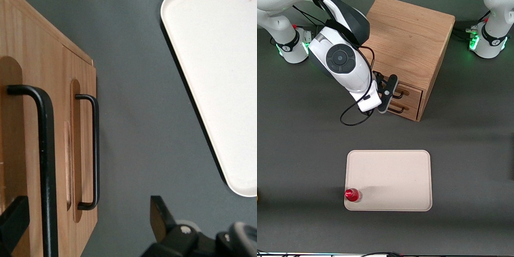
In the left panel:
How far must the end effector travel sideways and vertically to aim directly at the handle located at (45, 160)?
1) left by 3.0 cm, down by 3.1 cm 2) left by 3.0 cm, up by 3.1 cm 3) right by 3.0 cm, up by 3.1 cm 4) right by 3.0 cm, down by 3.1 cm
2
